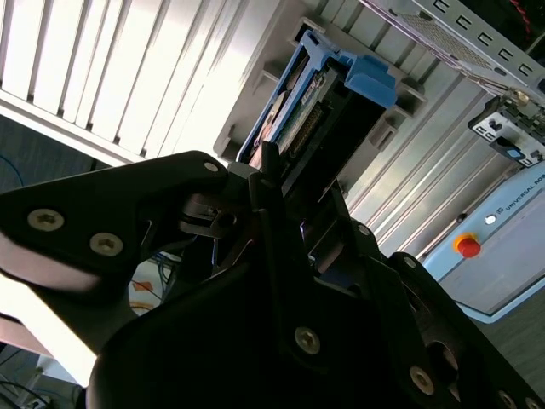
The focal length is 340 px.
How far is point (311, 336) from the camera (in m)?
0.070
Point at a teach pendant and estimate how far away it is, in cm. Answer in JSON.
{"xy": [501, 264], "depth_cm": 55.1}
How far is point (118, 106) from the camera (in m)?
0.453
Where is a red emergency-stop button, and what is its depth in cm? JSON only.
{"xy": [466, 246], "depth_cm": 49.7}
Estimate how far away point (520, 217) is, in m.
0.494
